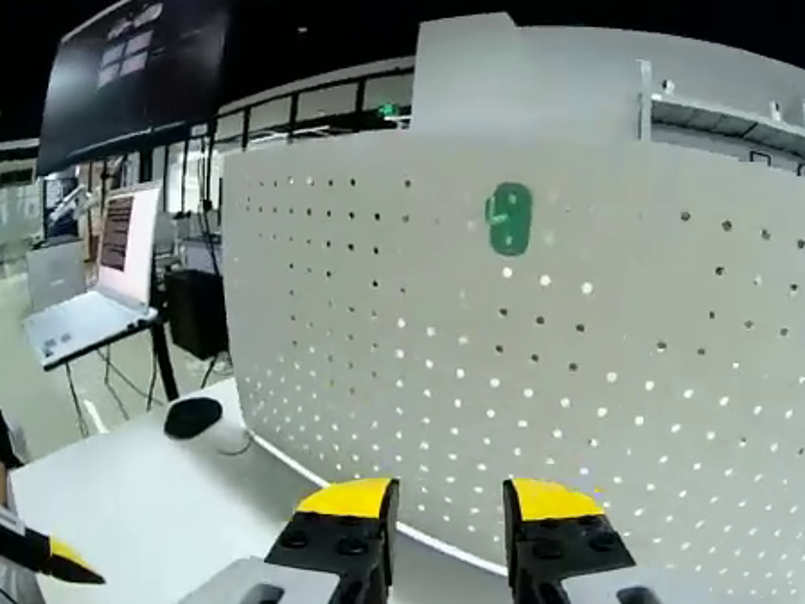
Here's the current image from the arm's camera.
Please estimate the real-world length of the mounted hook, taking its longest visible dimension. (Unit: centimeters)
Physically, the mounted hook is about 4.6 centimeters in length.
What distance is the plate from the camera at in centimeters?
The distance from the camera to the plate is 20.3 centimeters.
